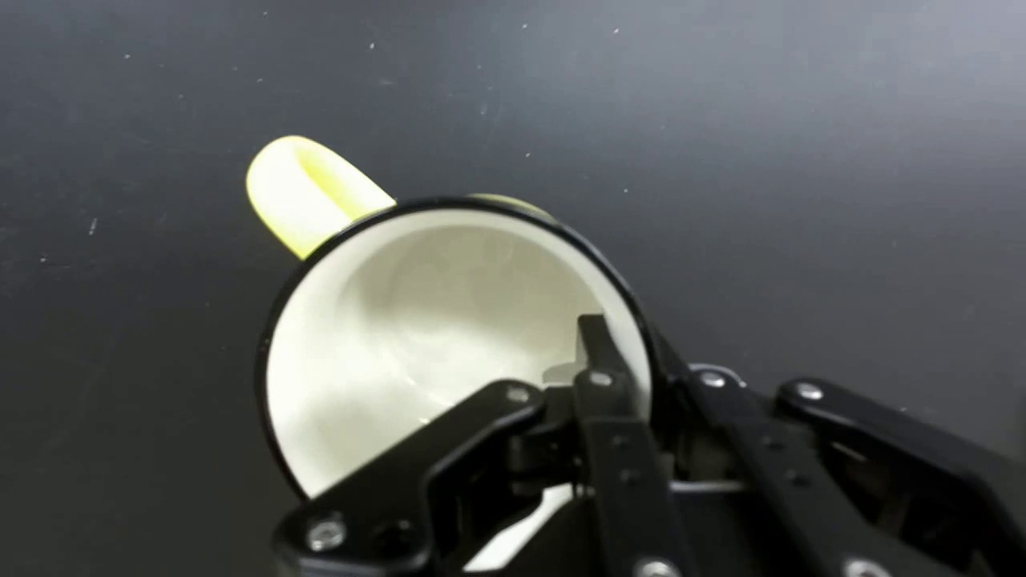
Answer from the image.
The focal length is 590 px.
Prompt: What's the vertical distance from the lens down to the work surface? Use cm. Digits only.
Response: 28.0

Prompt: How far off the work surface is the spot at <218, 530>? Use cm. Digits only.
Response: 0.0

